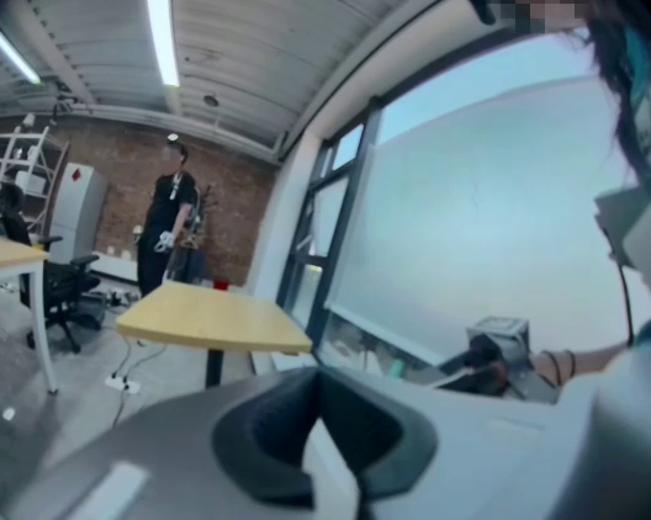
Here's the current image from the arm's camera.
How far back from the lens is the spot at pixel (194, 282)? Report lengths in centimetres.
240.9 cm

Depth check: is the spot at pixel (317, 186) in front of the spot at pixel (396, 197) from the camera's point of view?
No

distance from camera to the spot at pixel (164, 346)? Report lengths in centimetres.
117.2 cm

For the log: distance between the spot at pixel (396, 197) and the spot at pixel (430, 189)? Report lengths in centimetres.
23.2 cm

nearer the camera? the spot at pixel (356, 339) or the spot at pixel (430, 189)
The spot at pixel (430, 189)

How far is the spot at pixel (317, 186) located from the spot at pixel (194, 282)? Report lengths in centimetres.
223.3 cm

